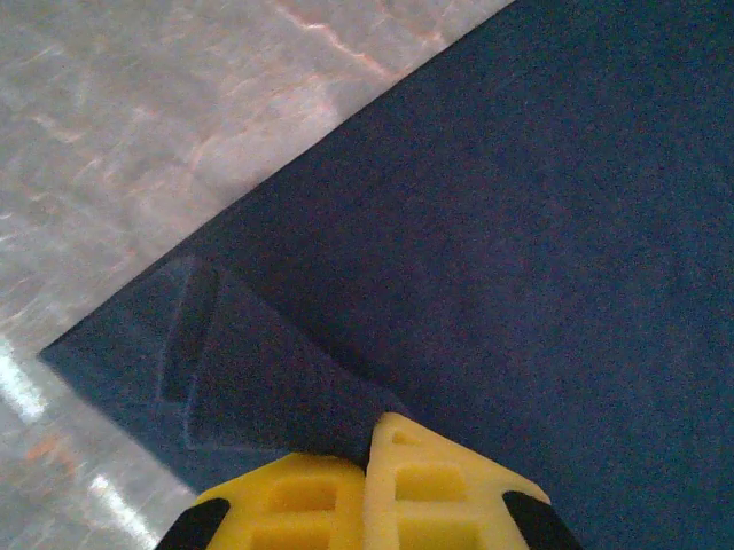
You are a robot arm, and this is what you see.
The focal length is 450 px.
Q1. Looking at this photo, what's the depth of the spot at x=397, y=335, in centimetres? A rough figure will do.
A1. 17

Q2. Can you tell how much farther the camera is from the navy cloth located at x=516, y=229 than from the spot at x=132, y=242, in centimetres? A rough figure will do.
A2. 3

Q3. The spot at x=642, y=477 from the navy cloth located at x=516, y=229, distance, in centimetres? A rough figure will do.
A3. 14

Q4. What depth would a depth sensor at the camera report for the spot at x=560, y=207, in centimetres? A rough figure will do.
A4. 18

